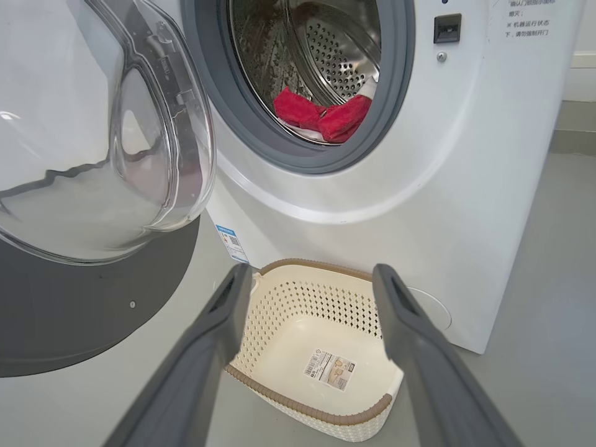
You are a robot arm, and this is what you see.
The 3D distance between the clothes at (321, 114) and the open door at (28, 311) comes to 17.3 inches.
Measured from the camera, the closer of the open door at (28, 311) and the clothes at (321, 114) is the open door.
Of the two, the spot at pixel (539, 352) and the spot at pixel (342, 426), the one nearest the camera is the spot at pixel (342, 426).
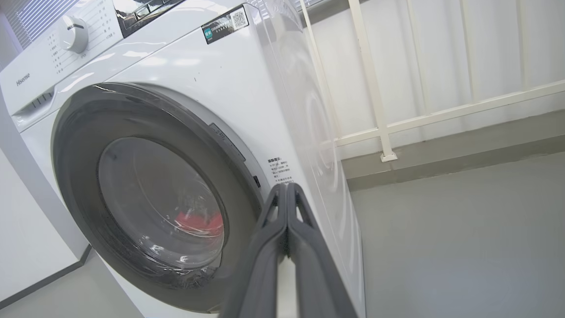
The 3D distance between the white railing at (431, 117) and the dial at (73, 34) comes to 51.9 inches.
Measured from the camera, the closer of the spot at pixel (371, 119) and the dial at (73, 34) is the dial at (73, 34).
Of the two, the spot at pixel (27, 107) and the white railing at (431, 117), the one nearest the camera is the spot at pixel (27, 107).
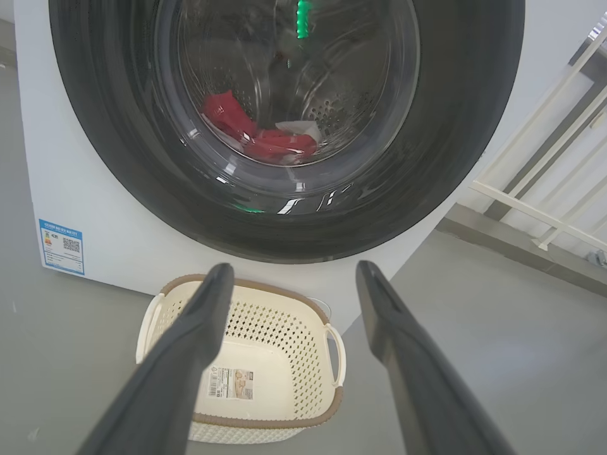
The 3D distance between the spot at pixel (290, 117) and the perforated steel drum at (341, 110) comes to 3.2 inches.
Measured from the camera, the closer of the perforated steel drum at (341, 110) and the spot at pixel (150, 268) is the perforated steel drum at (341, 110).
Of the two, the spot at pixel (550, 316) and the spot at pixel (290, 117), the one nearest the camera is the spot at pixel (290, 117).
